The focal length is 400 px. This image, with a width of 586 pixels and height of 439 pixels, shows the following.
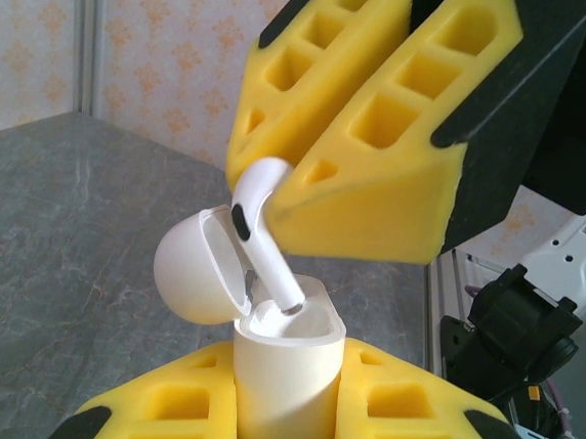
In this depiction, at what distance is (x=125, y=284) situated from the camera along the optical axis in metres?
0.433

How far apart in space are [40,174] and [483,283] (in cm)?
69.1

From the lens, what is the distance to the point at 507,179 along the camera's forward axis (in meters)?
0.092

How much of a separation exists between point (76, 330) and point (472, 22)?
40.1cm

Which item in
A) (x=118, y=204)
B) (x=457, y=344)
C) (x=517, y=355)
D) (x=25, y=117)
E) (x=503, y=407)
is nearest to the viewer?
(x=517, y=355)

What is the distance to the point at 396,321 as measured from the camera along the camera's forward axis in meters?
0.518

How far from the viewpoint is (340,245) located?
0.087 m

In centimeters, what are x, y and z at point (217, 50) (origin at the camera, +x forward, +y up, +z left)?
(69.6, 29.6, 13.2)

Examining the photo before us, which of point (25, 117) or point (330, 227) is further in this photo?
point (25, 117)

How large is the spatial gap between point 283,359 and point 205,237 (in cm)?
2.4

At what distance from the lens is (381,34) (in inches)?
3.66

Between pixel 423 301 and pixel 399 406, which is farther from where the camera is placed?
pixel 423 301

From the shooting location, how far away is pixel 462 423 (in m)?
0.059

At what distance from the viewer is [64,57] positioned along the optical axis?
2.366 feet

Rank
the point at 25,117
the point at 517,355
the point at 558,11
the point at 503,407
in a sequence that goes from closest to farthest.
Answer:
the point at 558,11 → the point at 517,355 → the point at 503,407 → the point at 25,117

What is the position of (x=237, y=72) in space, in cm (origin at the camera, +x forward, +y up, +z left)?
(70.3, 26.0, 9.9)

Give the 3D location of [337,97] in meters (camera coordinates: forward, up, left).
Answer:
(0.095, 0.029, -0.010)

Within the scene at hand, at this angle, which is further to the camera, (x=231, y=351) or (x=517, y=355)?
(x=517, y=355)

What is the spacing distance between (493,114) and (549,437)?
1.665 ft

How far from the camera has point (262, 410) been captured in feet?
0.226

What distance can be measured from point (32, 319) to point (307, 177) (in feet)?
1.272

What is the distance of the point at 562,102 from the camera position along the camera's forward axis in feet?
0.341

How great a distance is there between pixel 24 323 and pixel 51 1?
1.869 feet
